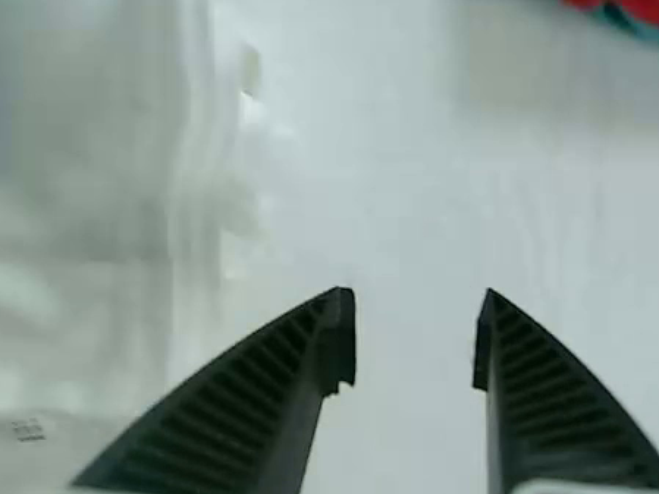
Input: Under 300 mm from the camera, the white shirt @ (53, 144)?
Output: yes
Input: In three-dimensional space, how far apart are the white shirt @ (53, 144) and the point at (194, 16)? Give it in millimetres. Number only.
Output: 58
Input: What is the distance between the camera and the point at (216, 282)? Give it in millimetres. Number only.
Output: 213
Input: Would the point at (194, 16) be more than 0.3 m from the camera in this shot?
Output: no
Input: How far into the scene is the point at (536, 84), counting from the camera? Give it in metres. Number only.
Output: 0.205
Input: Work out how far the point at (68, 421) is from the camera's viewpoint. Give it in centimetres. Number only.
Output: 21.8
